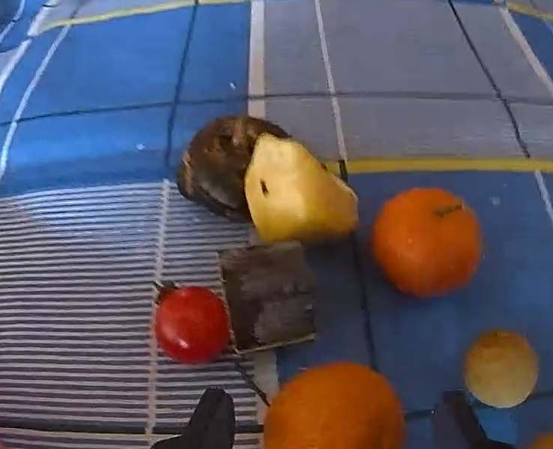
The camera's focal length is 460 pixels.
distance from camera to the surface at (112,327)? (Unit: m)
0.16 metres
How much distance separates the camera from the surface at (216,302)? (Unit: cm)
14 centimetres
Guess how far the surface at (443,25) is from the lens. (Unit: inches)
10 inches
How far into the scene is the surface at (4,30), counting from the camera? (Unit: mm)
307 millimetres
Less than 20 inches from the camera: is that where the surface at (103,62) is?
Yep
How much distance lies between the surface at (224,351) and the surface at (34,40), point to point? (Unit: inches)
11 inches
